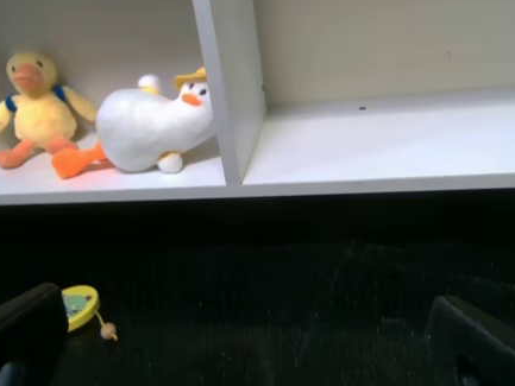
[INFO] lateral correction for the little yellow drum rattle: Left.
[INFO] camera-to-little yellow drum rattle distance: 34.3 cm.
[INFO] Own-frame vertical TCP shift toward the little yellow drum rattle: Down.
